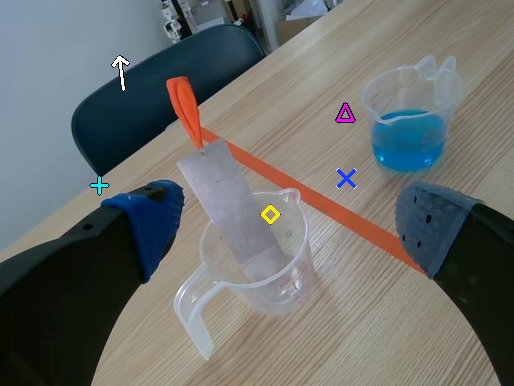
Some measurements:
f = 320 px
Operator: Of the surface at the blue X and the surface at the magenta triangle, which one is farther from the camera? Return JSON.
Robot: {"value": "surface at the magenta triangle"}
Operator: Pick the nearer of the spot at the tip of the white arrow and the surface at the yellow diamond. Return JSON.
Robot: {"value": "surface at the yellow diamond"}
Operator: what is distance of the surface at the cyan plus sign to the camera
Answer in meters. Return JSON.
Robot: {"value_m": 0.532}
